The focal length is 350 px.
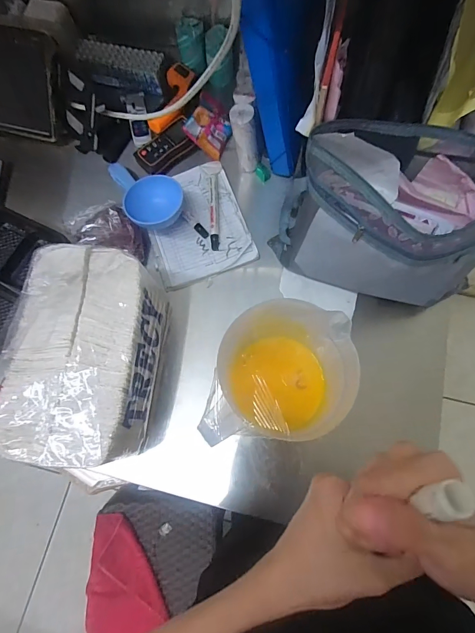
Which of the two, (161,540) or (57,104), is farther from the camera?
(161,540)

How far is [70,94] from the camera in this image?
65.1 centimetres

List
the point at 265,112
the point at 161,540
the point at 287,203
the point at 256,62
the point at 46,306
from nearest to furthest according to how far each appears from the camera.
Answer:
the point at 46,306, the point at 256,62, the point at 265,112, the point at 287,203, the point at 161,540

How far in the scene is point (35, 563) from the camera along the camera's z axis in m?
1.327

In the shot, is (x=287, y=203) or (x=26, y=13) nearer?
(x=287, y=203)

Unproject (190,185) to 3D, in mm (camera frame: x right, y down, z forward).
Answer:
(-86, -240, 635)

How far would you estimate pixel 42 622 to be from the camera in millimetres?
1206

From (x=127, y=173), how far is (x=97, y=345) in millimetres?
374

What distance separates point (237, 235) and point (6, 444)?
43.8 cm

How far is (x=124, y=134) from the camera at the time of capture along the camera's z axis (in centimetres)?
70.0

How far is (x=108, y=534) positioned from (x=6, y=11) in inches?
42.97

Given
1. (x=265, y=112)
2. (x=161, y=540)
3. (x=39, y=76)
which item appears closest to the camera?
(x=265, y=112)

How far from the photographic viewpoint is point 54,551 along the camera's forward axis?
1.245m

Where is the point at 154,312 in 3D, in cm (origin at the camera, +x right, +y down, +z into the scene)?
(-12.0, -0.6, 49.8)

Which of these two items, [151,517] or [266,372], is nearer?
[266,372]

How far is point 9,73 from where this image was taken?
2.116 ft

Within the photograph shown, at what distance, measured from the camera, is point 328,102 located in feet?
1.408

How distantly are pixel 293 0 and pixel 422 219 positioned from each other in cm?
29.8

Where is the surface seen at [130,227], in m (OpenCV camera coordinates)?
(-0.181, -0.151, 0.583)

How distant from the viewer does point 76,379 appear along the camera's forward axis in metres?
0.404

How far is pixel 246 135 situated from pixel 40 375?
1.574 ft

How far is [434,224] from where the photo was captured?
0.453 m

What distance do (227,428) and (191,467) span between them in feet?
1.168
